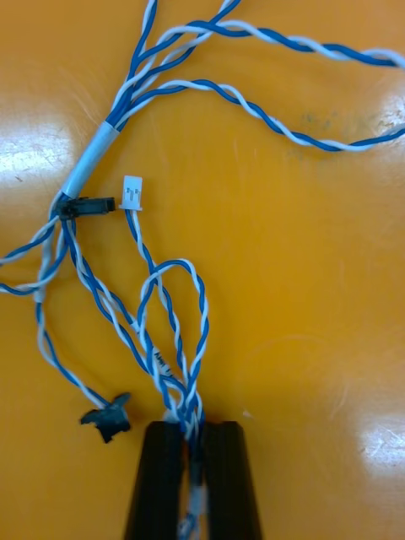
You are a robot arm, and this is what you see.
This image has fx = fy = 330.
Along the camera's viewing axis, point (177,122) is 8.3 cm out.
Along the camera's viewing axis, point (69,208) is 8.3 cm out.
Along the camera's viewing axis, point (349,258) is 8.8 cm out.
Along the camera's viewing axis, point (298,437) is 10.2 cm out.
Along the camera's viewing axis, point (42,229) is 8.8 cm out.
